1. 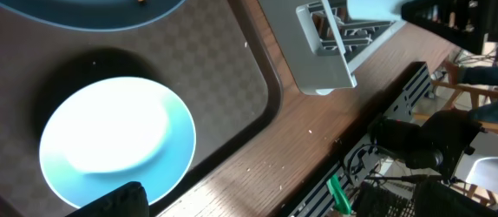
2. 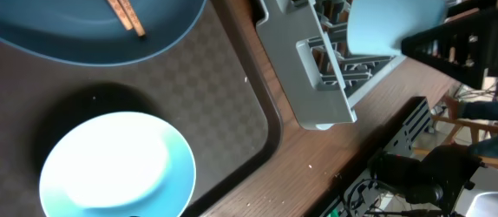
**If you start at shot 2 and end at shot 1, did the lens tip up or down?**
Down

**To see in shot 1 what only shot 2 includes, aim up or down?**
Up

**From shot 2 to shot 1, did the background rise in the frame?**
Yes

